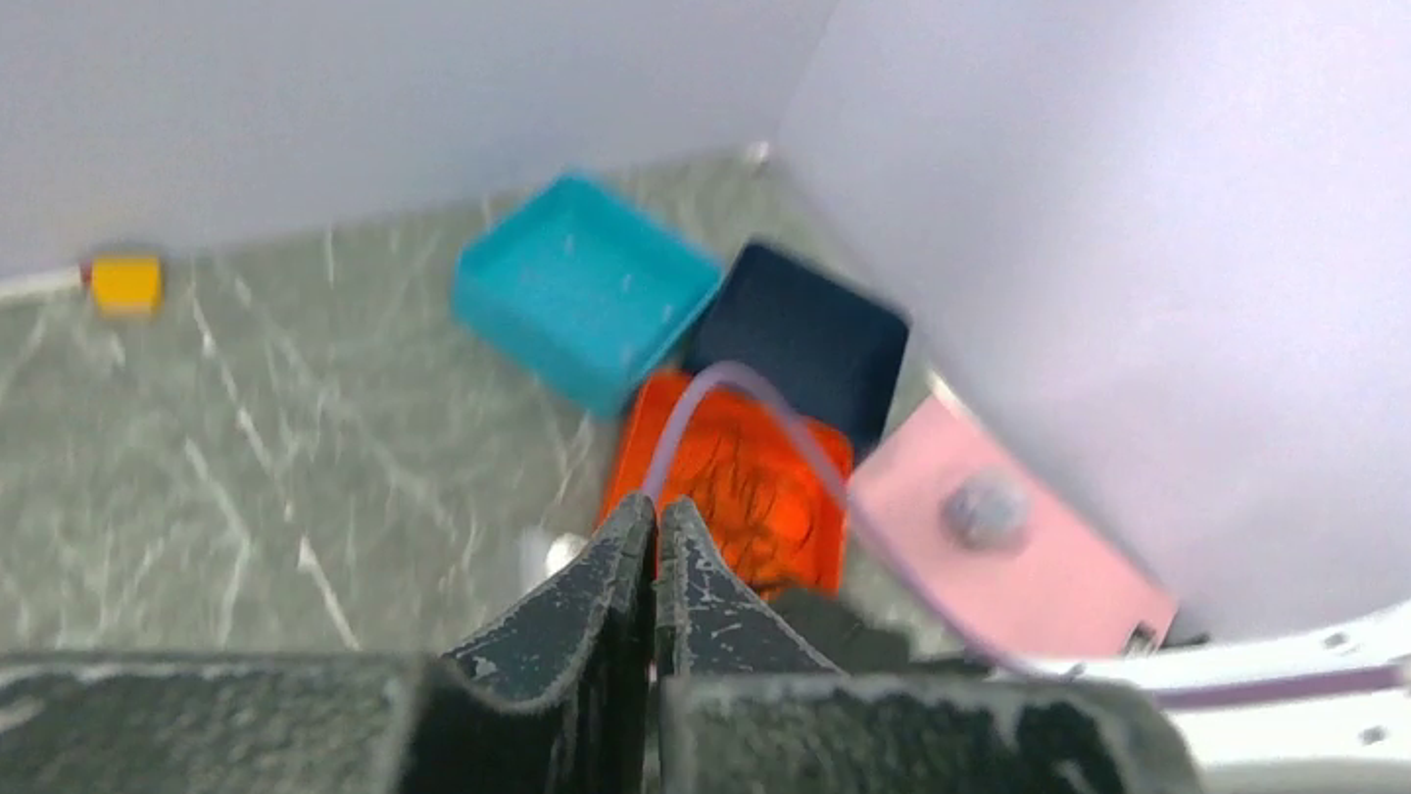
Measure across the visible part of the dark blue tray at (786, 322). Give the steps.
Real size ~ 19.4 cm
Edge pixels: (715, 300), (894, 389)
Size in the image = sqrt((894 - 715)**2 + (389 - 300)**2) = 200 px
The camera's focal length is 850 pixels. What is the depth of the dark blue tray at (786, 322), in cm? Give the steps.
Distance = focal length * real size / size in the image = 850 * 19.4 / 200 = 82.5 cm
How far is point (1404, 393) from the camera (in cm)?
61.2
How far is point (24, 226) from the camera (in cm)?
58.7
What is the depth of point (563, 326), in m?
0.761
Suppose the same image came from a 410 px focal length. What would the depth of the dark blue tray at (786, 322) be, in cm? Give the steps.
Distance = focal length * real size / size in the image = 410 * 19.4 / 200 = 39.8 cm
